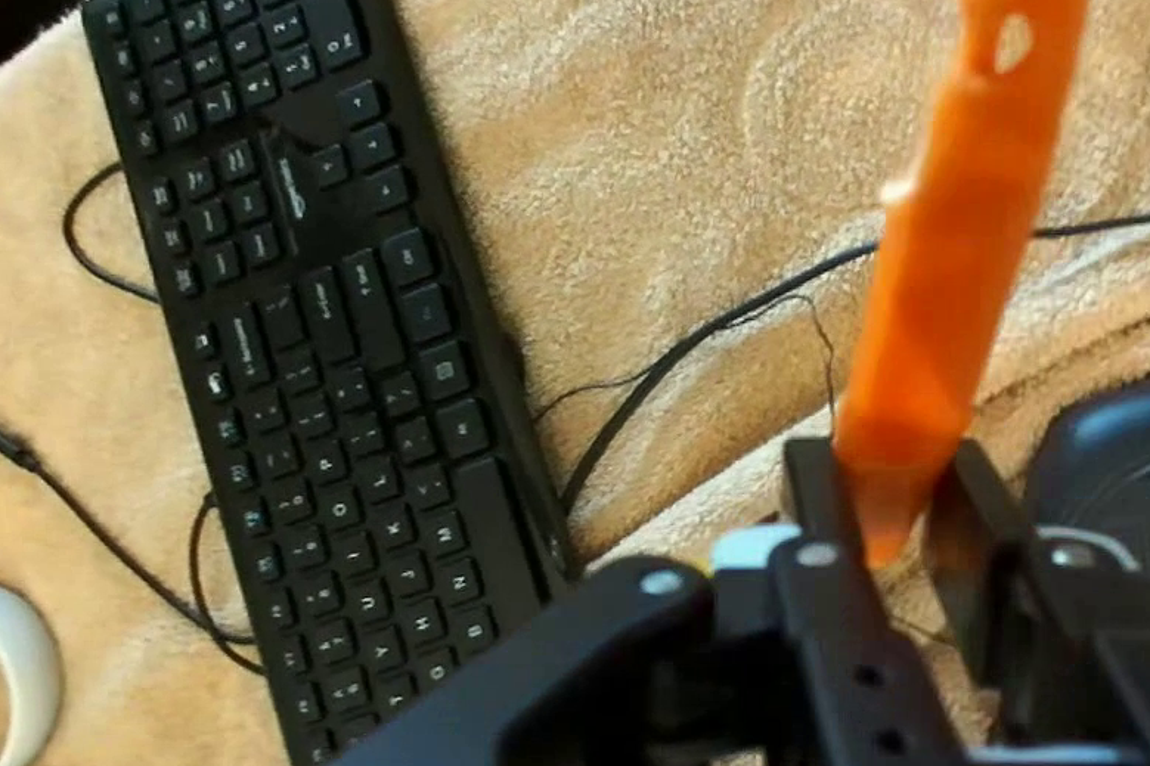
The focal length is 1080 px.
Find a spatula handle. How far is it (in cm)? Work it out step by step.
Position in the image: (961, 229)
Edges: (884, 224), (1021, 263)
Apparent span = sqrt((1021 - 884)**2 + (263 - 224)**2) = 142 px
Physical span ~ 1.7 cm
Distance from the camera = focal length * physical span / apparent span = 1080 * 1.7 / 142 = 12.9 cm
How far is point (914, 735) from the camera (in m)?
0.09
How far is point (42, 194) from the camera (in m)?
0.50
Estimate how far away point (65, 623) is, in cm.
49.7
